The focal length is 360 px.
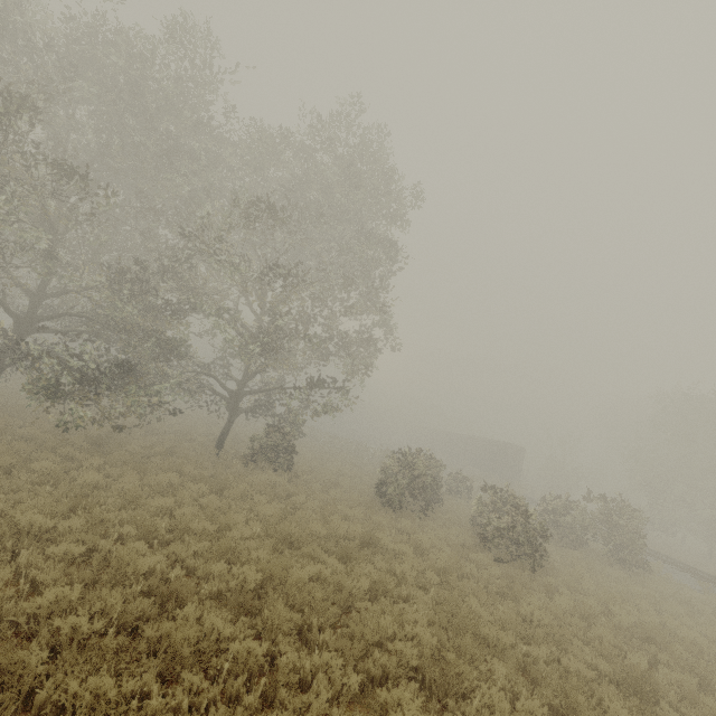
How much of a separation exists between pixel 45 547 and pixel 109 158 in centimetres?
1532

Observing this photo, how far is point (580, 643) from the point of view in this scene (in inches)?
324

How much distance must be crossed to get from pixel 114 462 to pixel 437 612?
11.1 metres

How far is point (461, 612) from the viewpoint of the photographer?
755 centimetres

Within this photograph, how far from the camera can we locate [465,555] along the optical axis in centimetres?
1275

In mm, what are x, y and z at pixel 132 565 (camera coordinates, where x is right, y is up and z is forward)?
(-4036, -3716, 6410)

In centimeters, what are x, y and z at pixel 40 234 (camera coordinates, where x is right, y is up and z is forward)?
(-996, 388, 1124)

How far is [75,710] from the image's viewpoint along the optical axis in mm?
3789

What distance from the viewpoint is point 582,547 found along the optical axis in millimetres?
18562

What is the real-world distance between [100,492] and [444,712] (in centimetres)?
931

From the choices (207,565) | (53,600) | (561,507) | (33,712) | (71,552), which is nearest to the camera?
(33,712)

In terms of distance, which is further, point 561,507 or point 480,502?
point 561,507

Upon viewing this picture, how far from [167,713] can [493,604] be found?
8.53 metres

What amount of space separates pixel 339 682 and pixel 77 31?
21771 mm

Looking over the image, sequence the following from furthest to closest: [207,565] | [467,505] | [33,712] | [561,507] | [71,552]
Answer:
[467,505], [561,507], [207,565], [71,552], [33,712]

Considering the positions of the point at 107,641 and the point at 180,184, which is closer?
the point at 107,641

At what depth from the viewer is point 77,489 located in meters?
9.11

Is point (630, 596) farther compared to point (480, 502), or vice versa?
point (480, 502)

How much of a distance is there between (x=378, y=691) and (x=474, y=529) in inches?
515

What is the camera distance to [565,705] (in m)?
6.14

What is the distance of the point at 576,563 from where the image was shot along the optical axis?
15.2m

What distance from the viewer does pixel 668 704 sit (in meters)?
7.14

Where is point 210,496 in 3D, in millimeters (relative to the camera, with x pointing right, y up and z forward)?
(-4665, -4381, 11352)
